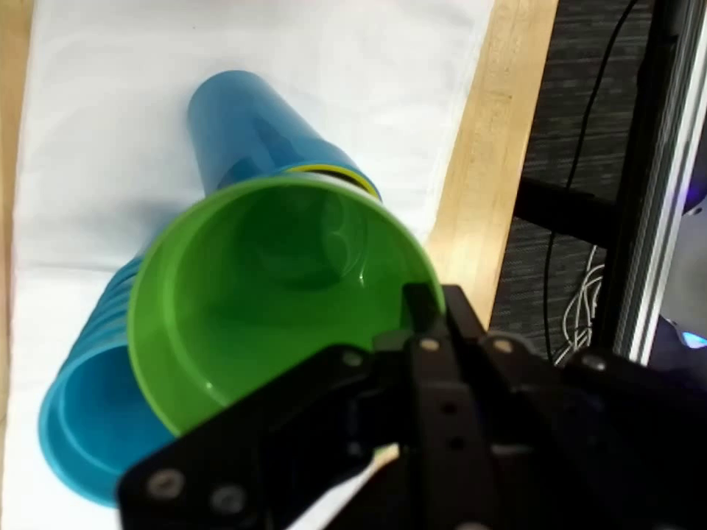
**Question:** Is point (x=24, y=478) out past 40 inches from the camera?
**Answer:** no

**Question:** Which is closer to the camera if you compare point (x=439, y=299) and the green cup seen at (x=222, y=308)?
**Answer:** point (x=439, y=299)

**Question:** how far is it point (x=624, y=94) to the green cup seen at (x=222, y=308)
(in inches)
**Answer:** 65.1 inches

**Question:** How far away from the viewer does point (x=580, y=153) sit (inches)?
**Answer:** 62.3 inches

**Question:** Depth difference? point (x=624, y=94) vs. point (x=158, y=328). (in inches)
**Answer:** 54.2 inches

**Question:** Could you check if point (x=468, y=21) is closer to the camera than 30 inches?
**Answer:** yes

